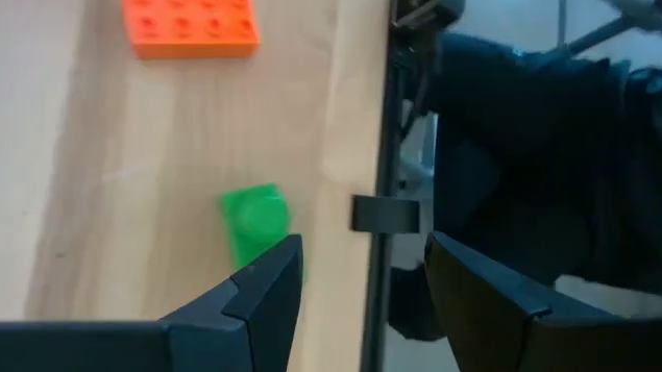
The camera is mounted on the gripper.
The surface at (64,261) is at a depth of 167mm.
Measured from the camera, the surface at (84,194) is 172mm away.
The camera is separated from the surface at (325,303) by 235mm.
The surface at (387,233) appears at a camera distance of 258mm.
